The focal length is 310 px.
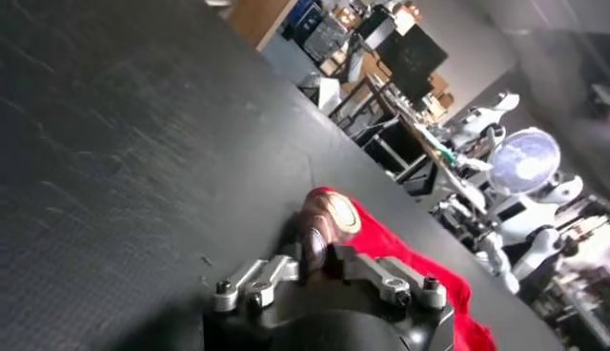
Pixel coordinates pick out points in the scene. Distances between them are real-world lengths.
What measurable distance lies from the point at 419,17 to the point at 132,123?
747.3cm

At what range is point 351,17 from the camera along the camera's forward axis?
6.08 metres

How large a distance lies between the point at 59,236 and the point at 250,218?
12.0 centimetres

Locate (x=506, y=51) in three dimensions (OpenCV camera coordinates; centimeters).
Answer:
(380.7, -237.8, 587.7)

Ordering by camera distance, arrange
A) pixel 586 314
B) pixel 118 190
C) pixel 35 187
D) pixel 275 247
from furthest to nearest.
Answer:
pixel 586 314, pixel 275 247, pixel 118 190, pixel 35 187

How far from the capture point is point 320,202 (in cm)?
25.1

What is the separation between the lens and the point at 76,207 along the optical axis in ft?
0.48

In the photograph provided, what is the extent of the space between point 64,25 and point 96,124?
0.327 ft

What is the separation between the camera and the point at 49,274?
0.12 m

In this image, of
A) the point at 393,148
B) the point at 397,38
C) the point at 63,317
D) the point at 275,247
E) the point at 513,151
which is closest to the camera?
the point at 63,317

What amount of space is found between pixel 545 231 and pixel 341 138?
68.54 inches

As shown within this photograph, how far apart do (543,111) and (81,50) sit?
732.1 centimetres

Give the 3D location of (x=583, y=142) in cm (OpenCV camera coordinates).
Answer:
(497.4, -61.1, 554.6)

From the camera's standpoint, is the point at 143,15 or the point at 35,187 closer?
the point at 35,187

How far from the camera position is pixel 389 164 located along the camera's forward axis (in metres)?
4.11

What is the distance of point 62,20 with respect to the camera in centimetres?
22.6

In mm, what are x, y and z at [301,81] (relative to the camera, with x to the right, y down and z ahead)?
(-55, -1295, 4269)

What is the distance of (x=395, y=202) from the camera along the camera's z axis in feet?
1.78

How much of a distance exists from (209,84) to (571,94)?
720.5 centimetres

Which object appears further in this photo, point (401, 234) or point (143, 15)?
point (401, 234)

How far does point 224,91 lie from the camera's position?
34.7 cm

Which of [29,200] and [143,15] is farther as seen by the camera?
[143,15]

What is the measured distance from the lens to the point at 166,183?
0.640 feet
